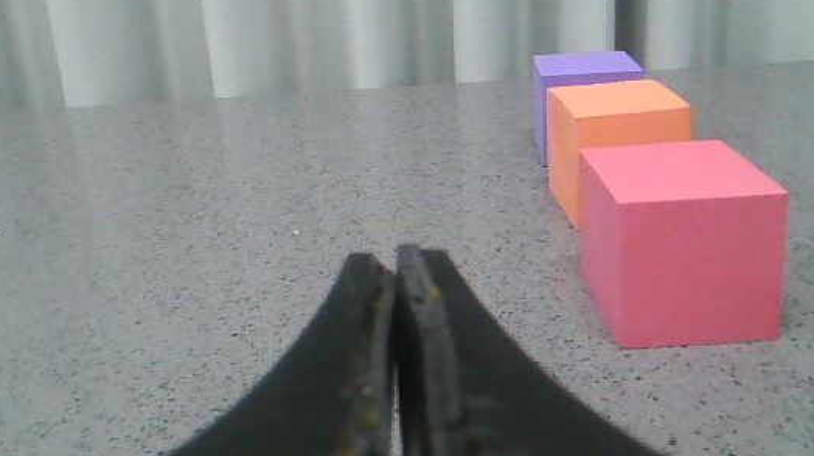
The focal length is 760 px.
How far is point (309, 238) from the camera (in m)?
0.408
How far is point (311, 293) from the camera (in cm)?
35.1
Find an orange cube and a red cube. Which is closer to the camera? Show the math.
Orange cube: at (628, 112), depth: about 37.6 cm
Red cube: at (682, 256), depth: about 28.1 cm
Compare the depths: 28.1 < 37.6
Closer: red cube
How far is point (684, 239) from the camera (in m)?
0.279
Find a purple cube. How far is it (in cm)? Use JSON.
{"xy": [589, 69], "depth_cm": 47.4}
